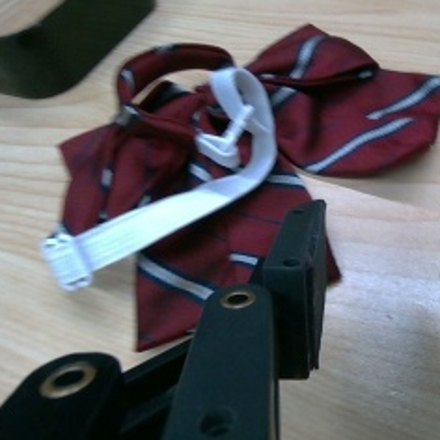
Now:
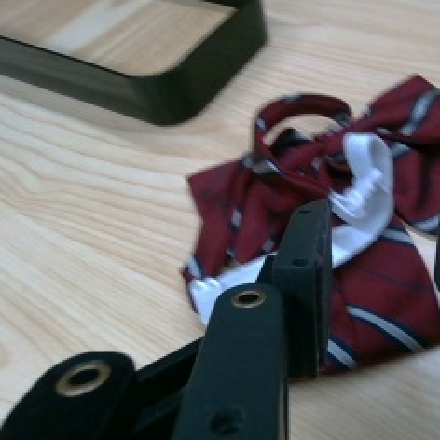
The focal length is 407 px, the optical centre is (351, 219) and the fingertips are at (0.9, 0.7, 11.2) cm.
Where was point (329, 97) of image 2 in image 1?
[207, 46]
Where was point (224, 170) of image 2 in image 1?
[98, 134]
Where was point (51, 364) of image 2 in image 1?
out of view
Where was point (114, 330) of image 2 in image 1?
out of view
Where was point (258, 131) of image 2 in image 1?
[122, 82]
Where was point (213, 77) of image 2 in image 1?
[92, 44]
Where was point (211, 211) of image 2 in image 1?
[80, 174]
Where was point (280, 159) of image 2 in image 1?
[155, 113]
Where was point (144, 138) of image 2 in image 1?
[13, 113]
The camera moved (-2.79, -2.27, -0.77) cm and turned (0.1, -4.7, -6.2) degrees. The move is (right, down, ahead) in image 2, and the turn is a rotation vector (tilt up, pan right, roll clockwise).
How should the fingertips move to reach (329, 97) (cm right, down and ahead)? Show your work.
In image 1: (207, 46)
Lens distortion: small
Corrected for the turn = (207, 46) rotated by (-0.1, 4.7, 6.2) degrees = (262, 38)
Parallax in x = 262 - 329 = -67 px
Pixels from centre = 262 - 351 = -89 px
Depth = (focal length * move right - pixels from centre * move ahead) / parallax = (407 * (-2.79) - (-89) * (-0.77)) / (-67) = (-1135.53 - 68.53) / (-67) = -1204.06 / (-67) = 18.0 cm
Right of the camera = (x - centre x) * depth / focal length = (329 - 351) * 18.0 / 407 = -1.0 cm
Down from the camera = (y - centre y) * depth / focal length = (97 - 219) * 18.0 / 407 = -5.4 cm
From the fingertips = (right, down, depth) - fingertips = (-1.0, -5.4, 18.0) - (0.9, 0.7, 11.2) = (-1.9, -6.1, 6.8) cm
Between the fingers? no
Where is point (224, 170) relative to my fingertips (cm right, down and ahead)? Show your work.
In image 1: (98, 134)
Lens distortion: small
Corrected for the turn = (98, 134) rotated by (-0.1, 4.7, 6.2) degrees = (152, 115)
Parallax in x = 152 - 224 = -72 px
Pixels from centre = 152 - 351 = -199 px
Depth = (focal length * move right - pixels from centre * move ahead) / parallax = (407 * (-2.79) - (-199) * (-0.77)) / (-72) = (-1135.53 - 153.23) / (-72) = -1288.76 / (-72) = 17.9 cm
Right of the camera = (x - centre x) * depth / focal length = (224 - 351) * 17.9 / 407 = -5.6 cm
Down from the camera = (y - centre y) * depth / focal length = (170 - 219) * 17.9 / 407 = -2.2 cm
From the fingertips = (right, down, depth) - fingertips = (-5.6, -2.2, 17.9) - (0.9, 0.7, 11.2) = (-6.5, -2.9, 6.7) cm
Between the fingers? no
